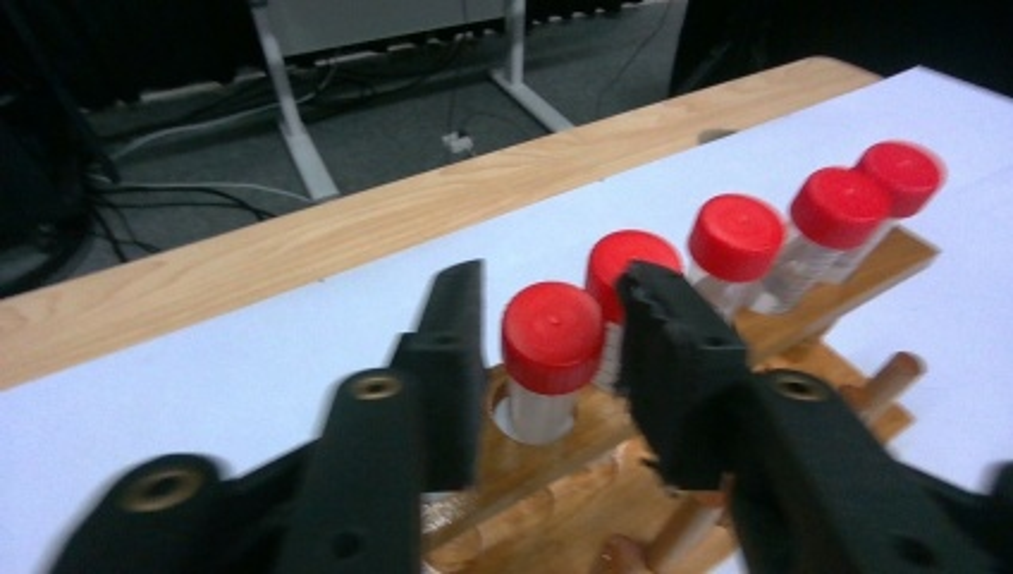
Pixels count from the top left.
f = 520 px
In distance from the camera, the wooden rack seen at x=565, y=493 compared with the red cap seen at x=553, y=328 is farther.
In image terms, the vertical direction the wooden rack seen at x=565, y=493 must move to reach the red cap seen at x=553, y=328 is up.
